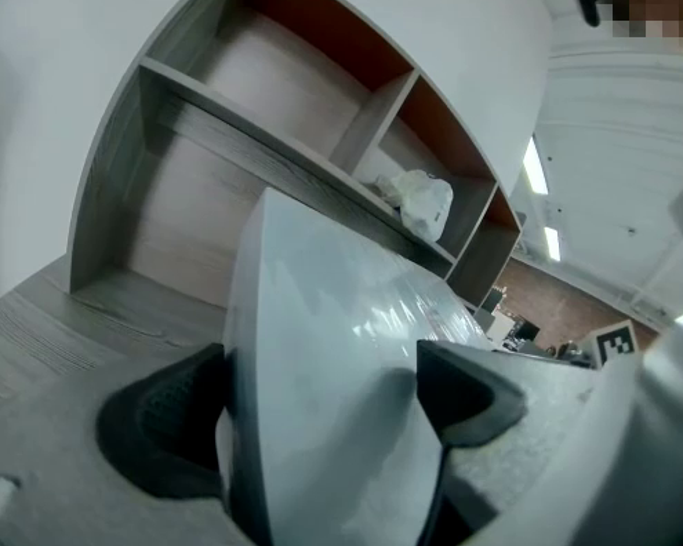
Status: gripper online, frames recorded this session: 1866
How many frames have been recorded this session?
1866 frames

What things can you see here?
A shelf unit with a crumpled plastic bag in it, a large pale object held between two dark gripper fingers, ceiling lights and a black-and-white marker.

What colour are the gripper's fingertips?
Black

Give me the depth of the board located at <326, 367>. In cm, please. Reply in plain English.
That's 7.7 cm.

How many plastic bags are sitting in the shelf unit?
One

